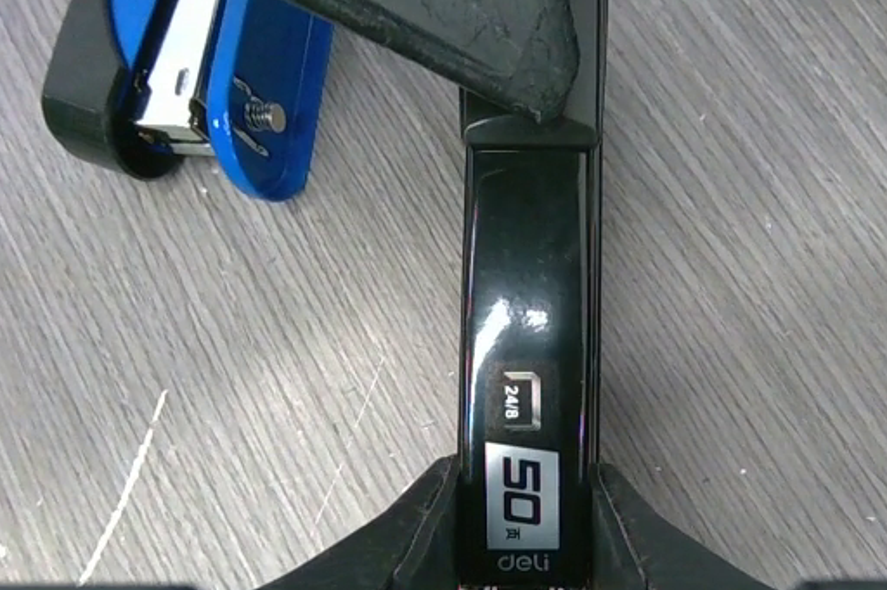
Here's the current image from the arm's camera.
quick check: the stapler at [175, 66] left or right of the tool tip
The lateral correction needed for the stapler at [175, 66] is to the left.
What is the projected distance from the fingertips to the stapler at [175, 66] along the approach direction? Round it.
The stapler at [175, 66] lies ahead of the gripper tips, along the gripper axis, by 4 inches.
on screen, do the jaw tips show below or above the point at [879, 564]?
The jaw tips appear above the point at [879, 564] in the image.
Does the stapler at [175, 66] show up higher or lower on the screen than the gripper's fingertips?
In the image, the stapler at [175, 66] appears higher than the gripper's fingertips.
